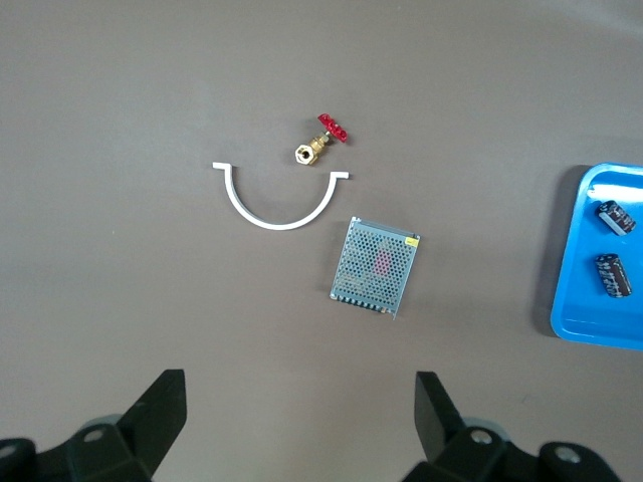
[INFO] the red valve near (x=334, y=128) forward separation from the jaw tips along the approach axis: 38.7 centimeters
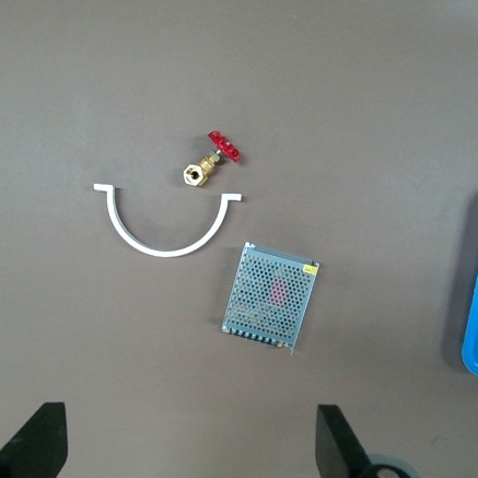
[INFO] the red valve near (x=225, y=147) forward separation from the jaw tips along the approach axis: 38.9 centimeters
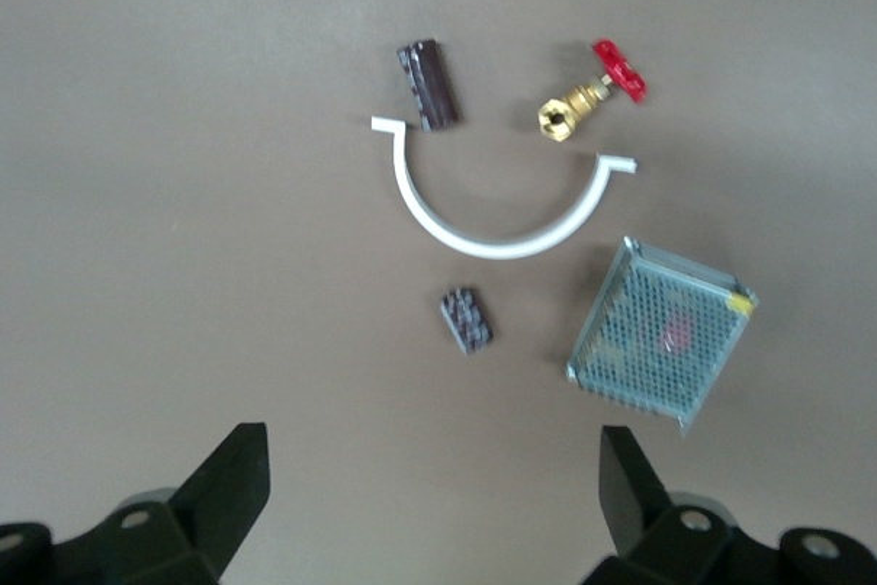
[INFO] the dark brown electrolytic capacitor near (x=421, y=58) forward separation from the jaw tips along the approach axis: 25.4 centimeters
